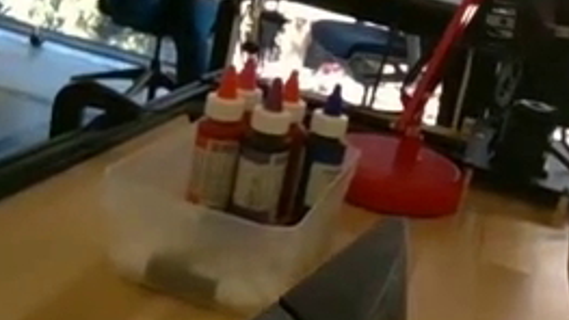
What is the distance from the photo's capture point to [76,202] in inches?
21.77

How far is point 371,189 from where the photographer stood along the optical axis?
0.636 m

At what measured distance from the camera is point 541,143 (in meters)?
0.723

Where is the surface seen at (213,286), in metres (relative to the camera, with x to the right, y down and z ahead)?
(-0.041, 0.077, 0.448)

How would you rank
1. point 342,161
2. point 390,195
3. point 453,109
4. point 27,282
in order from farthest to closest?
1. point 453,109
2. point 390,195
3. point 342,161
4. point 27,282

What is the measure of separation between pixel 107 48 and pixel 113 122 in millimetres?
3681

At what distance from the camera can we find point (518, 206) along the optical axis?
69.1cm

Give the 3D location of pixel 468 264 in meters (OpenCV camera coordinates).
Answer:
(0.149, 0.085, 0.554)

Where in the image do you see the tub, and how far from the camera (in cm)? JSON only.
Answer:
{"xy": [178, 256], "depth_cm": 44.9}

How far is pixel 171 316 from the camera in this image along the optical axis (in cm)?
43.4

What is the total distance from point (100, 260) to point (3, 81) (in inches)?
146.20

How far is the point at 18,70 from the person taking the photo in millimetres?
4107

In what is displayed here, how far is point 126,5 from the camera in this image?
306.5 centimetres

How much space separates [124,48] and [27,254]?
3.857 meters

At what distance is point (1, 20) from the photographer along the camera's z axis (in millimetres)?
4378

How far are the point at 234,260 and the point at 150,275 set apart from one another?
0.059m

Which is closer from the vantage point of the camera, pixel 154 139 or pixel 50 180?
pixel 50 180

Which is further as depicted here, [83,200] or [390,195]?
[390,195]
